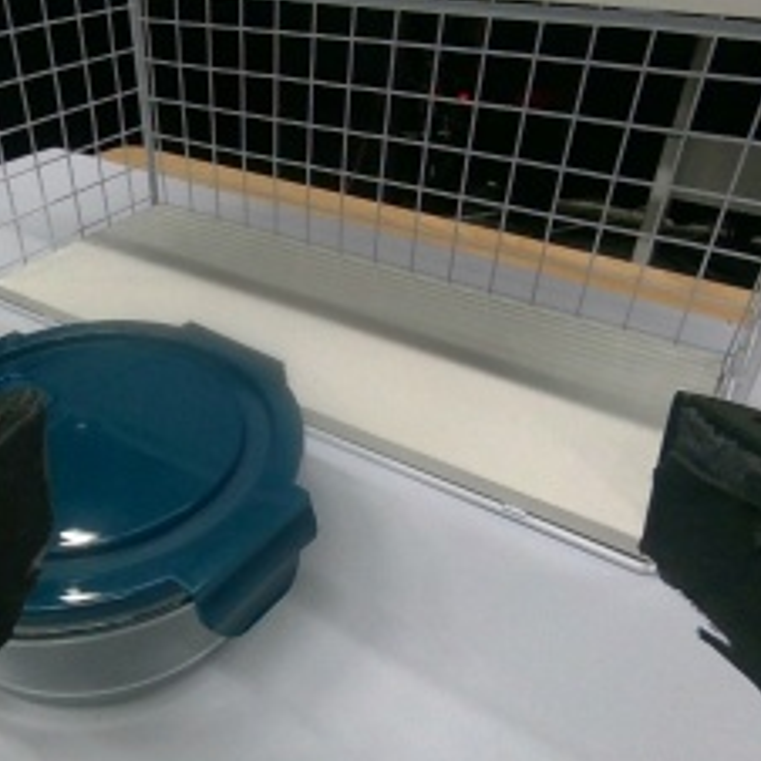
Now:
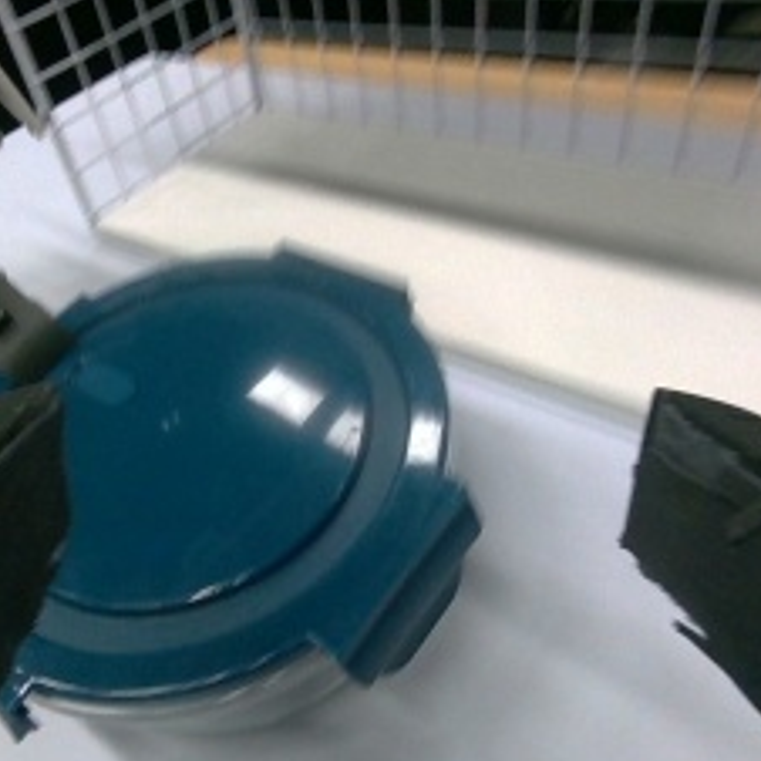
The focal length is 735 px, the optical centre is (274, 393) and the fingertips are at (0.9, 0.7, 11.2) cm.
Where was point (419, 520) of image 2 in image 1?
[270, 512]
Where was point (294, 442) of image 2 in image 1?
[179, 452]
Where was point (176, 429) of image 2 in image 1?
[82, 432]
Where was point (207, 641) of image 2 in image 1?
[84, 580]
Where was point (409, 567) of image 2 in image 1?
[258, 543]
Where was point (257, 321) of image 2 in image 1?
[158, 367]
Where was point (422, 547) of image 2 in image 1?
[270, 530]
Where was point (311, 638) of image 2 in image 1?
[174, 578]
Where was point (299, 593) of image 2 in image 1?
[168, 551]
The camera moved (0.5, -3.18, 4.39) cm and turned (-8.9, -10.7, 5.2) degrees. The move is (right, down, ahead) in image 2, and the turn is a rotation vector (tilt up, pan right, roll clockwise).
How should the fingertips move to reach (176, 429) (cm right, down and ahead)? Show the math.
In image 1: (82, 432)
Lens distortion: small
Without the rotation = (82, 432) rotated by (8.9, 10.7, -5.2) degrees = (222, 329)
Shift in y = 329 - 429 = -100 px
Pixels from centre = 329 - 393 = -64 px
Depth = (focal length · move down - pixels from centre · move ahead) / shift = (735 · (-3.18) - (-64) · 4.39) / (-100) = (-2337.3 - (-280.96)) / (-100) = -2056.34 / (-100) = 20.6 cm
Right of the camera = (x - centre x) · depth / focal length = (176 - 274) · 20.6 / 735 = -2.7 cm
Down from the camera = (y - centre y) · depth / focal length = (429 - 393) · 20.6 / 735 = 1.0 cm
Offset = (right, down, depth) - fingertips = (-2.7, 1.0, 20.6) - (0.9, 0.7, 11.2) = (-3.6, 0.3, 9.4) cm
Would closing now pinch that exact spot? no
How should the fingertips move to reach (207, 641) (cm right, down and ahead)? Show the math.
In image 1: (84, 580)
Lens distortion: small
Without the rotation = (84, 580) rotated by (8.9, 10.7, -5.2) degrees = (240, 468)
Shift in y = 468 - 641 = -173 px
Pixels from centre = 468 - 393 = 75 px
Depth = (focal length · move down - pixels from centre · move ahead) / shift = (735 · (-3.18) - 75 · 4.39) / (-173) = (-2337.3 - 329.25) / (-173) = -2666.55 / (-173) = 15.4 cm
Right of the camera = (x - centre x) · depth / focal length = (207 - 274) · 15.4 / 735 = -1.4 cm
Down from the camera = (y - centre y) · depth / focal length = (641 - 393) · 15.4 / 735 = 5.2 cm
Offset = (right, down, depth) - fingertips = (-1.4, 5.2, 15.4) - (0.9, 0.7, 11.2) = (-2.3, 4.5, 4.2) cm
Would closing now pinch that exact spot? no
